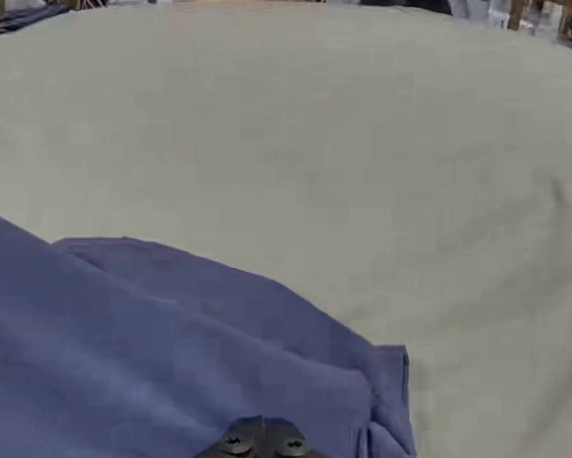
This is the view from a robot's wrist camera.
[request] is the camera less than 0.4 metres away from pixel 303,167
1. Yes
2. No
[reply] 1
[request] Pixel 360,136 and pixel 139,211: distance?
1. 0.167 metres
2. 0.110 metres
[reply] 1
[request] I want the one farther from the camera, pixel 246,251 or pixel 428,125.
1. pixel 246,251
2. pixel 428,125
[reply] 2
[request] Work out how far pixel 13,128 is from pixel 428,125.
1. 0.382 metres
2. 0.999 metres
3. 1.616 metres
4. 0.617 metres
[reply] 1
